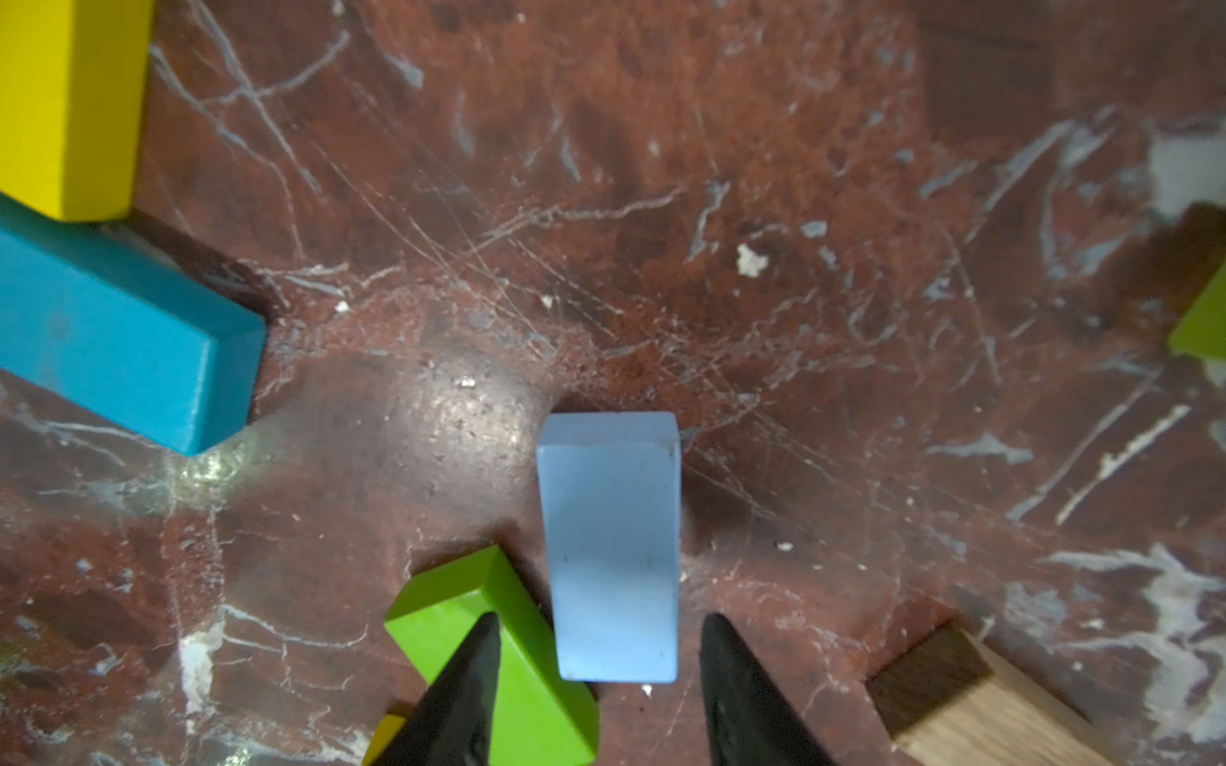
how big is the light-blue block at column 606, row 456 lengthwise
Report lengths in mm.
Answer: Approximately 62 mm.
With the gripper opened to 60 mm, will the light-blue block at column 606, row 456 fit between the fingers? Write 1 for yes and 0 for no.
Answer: 1
